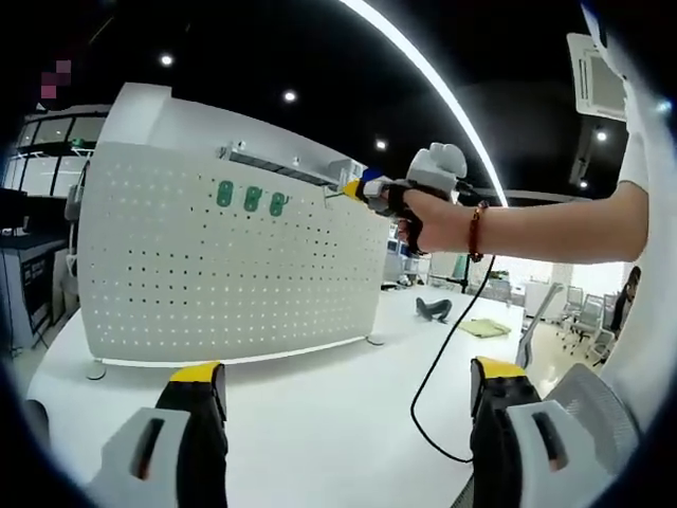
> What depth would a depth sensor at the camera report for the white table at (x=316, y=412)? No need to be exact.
11 inches.
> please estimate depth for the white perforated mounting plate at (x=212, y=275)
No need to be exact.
13 inches.
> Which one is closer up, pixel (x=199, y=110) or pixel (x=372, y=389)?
Pixel (x=372, y=389).
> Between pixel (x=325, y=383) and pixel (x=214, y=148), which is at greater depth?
Pixel (x=214, y=148).
